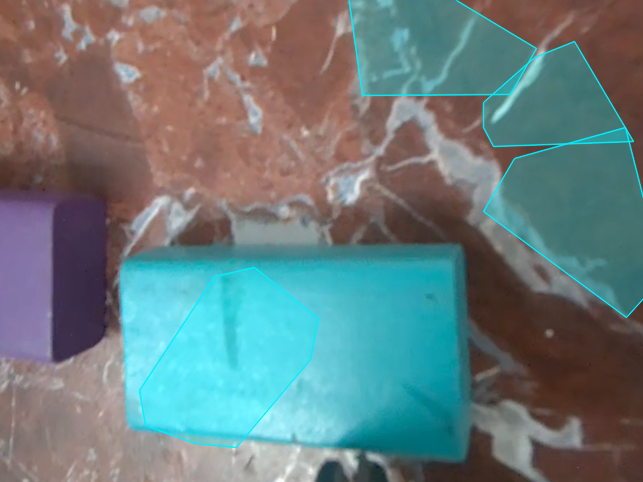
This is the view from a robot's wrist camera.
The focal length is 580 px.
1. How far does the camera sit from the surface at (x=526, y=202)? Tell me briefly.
Roughly 9.8 centimeters.
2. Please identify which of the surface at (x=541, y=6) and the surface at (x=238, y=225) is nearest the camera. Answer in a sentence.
It looks like the surface at (x=541, y=6) is nearer.
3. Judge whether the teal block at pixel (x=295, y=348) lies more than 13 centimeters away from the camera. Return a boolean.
False
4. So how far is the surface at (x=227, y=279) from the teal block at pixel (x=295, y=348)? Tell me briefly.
Approximately 1.5 centimeters.
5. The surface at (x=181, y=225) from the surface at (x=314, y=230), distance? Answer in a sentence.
It comes to 2.8 centimeters.
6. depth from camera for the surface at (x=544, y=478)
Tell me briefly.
Looks like 10.4 centimeters.
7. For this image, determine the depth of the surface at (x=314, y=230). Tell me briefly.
Estimated at 11.1 centimeters.
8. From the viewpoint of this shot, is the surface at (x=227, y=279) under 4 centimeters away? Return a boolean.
False
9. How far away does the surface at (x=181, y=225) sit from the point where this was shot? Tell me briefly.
Close to 12.0 centimeters.
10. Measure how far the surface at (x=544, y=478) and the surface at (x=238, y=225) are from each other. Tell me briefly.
Roughly 6.8 centimeters.
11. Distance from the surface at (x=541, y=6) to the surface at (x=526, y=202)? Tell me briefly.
3.1 centimeters
